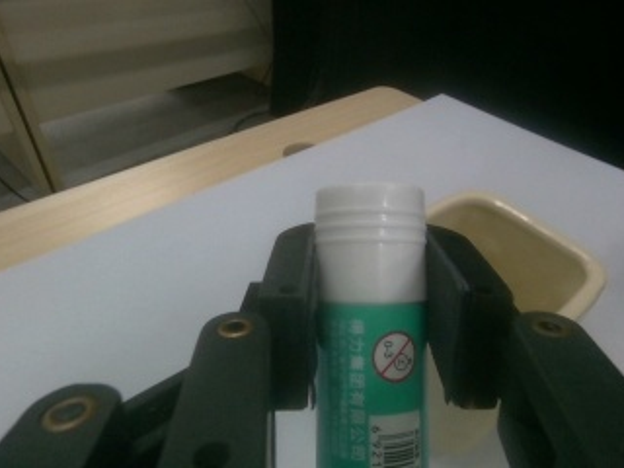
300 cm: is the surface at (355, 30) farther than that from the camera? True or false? false
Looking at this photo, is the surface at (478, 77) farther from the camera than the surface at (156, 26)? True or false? false
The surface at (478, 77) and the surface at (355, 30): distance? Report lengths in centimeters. 51
